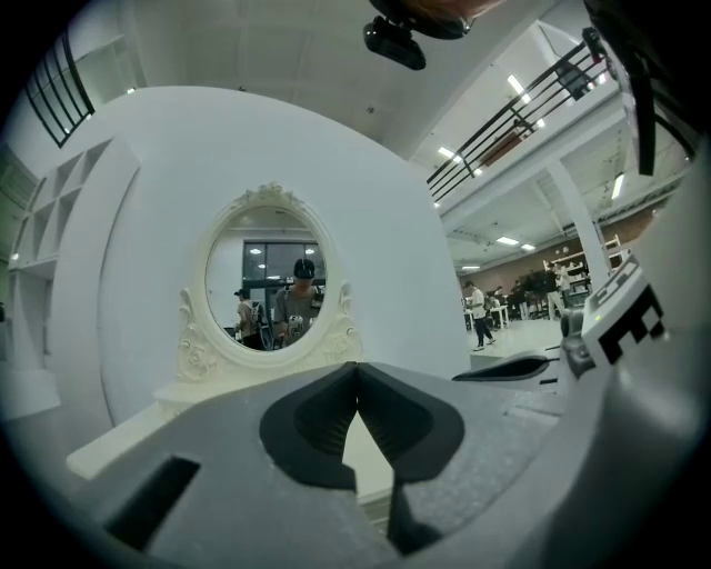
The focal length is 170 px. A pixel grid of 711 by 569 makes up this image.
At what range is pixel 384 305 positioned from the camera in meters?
0.708

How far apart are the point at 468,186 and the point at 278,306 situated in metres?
3.488

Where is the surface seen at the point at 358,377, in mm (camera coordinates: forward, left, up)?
(98, -1, -62)

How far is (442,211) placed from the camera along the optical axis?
313.8cm

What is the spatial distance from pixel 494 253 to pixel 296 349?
6638 mm

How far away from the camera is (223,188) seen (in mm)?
539

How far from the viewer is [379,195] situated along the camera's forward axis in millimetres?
867

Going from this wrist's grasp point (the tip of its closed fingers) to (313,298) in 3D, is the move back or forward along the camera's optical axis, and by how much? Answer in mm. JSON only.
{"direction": "forward", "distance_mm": 523}

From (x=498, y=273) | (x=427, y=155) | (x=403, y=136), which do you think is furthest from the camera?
(x=498, y=273)

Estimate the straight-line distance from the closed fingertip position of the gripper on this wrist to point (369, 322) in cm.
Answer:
56.2

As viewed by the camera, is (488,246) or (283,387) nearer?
(283,387)

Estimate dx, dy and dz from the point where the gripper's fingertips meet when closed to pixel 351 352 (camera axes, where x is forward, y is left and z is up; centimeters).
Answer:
(47.6, 2.7, -21.4)

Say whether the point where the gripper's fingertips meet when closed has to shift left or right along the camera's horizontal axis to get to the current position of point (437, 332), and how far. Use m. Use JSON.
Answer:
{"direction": "right", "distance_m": 0.407}

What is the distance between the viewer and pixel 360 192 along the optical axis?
0.812m

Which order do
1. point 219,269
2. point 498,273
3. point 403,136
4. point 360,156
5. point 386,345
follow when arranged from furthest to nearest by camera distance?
1. point 498,273
2. point 403,136
3. point 360,156
4. point 386,345
5. point 219,269

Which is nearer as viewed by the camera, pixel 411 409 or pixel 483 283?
pixel 411 409

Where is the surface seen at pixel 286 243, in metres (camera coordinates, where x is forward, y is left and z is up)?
(0.641, 0.286, 0.147)

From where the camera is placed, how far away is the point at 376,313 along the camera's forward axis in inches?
26.76

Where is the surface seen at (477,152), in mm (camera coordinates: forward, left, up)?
(2398, -2377, 2521)

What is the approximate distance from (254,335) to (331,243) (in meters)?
0.452

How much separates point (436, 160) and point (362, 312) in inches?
222.19

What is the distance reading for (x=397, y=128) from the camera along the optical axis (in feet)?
11.500

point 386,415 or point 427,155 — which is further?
point 427,155

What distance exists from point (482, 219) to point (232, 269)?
4.375 metres

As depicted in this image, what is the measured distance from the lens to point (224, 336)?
45.5 centimetres

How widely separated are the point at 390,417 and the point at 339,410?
0.100ft

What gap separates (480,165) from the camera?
229.6 cm
